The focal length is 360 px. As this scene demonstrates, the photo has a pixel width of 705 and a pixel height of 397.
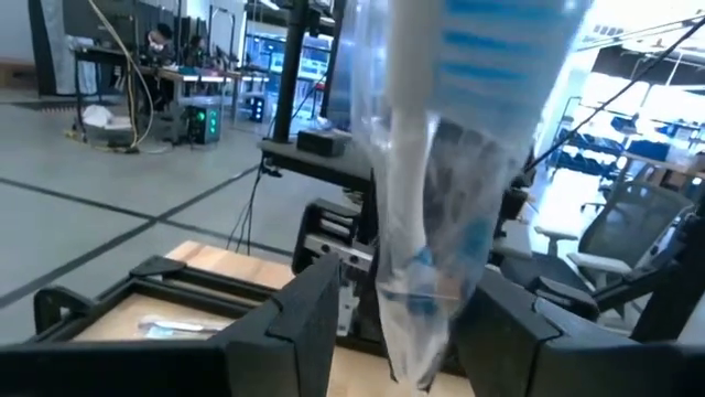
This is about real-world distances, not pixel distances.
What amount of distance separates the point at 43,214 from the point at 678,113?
6.05 metres

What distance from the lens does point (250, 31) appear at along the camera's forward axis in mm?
5060

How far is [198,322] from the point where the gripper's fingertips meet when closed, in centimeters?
47.6

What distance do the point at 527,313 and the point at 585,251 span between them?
2.35 metres

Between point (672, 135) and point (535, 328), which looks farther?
point (672, 135)

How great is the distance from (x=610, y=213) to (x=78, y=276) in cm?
296.6

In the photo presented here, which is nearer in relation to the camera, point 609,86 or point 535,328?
point 535,328

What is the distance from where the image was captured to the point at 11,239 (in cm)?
200.4

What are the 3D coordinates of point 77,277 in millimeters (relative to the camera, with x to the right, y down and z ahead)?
(-1436, 389, 1825)

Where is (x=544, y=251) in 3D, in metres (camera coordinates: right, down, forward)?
(1.147, 0.302, 2.151)

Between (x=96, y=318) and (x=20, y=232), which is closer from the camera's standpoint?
(x=96, y=318)

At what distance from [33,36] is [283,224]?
414.7 cm

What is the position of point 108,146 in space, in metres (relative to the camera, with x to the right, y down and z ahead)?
(-2.653, -0.601, 3.797)

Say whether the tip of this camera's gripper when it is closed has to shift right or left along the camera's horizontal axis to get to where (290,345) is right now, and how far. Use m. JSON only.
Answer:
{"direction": "left", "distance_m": 0.021}

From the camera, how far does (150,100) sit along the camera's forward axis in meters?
4.06

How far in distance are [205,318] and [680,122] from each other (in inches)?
209.67

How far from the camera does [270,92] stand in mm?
5309

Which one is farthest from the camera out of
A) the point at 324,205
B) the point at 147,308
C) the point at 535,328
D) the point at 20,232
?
the point at 20,232

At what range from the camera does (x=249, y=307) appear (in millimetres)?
530

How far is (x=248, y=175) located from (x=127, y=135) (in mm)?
1456

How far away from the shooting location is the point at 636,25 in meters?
3.75

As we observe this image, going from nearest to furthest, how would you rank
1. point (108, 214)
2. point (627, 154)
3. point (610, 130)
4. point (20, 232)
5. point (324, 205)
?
point (324, 205) → point (20, 232) → point (108, 214) → point (627, 154) → point (610, 130)

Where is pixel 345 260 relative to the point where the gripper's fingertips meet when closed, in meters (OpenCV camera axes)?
(-0.017, 0.019, 0.124)

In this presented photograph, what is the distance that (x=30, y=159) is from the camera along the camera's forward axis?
10.000 ft

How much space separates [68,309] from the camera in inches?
17.76

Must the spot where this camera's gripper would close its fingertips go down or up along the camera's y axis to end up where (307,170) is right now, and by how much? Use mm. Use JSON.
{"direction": "up", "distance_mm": 106}

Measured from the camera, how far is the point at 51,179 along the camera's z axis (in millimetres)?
2791
